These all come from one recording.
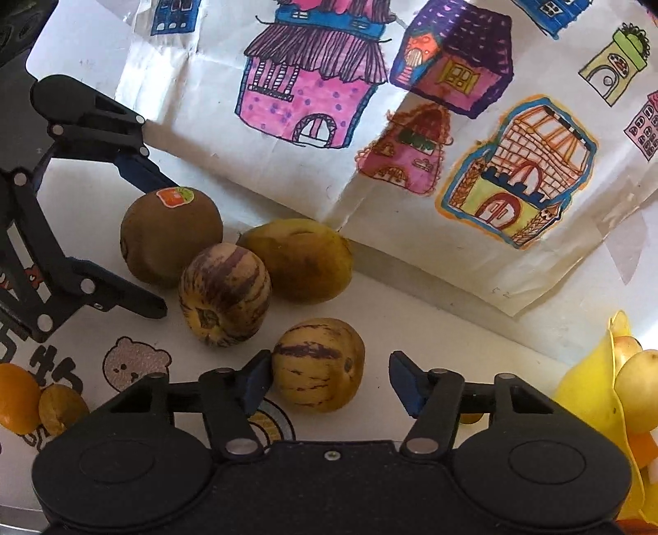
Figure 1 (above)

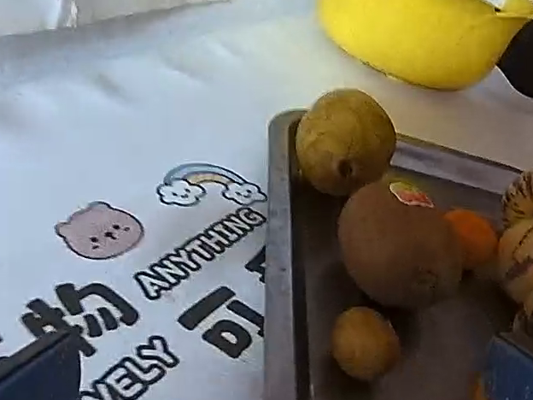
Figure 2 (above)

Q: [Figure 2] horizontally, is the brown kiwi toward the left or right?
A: Right.
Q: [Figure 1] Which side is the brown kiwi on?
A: Left.
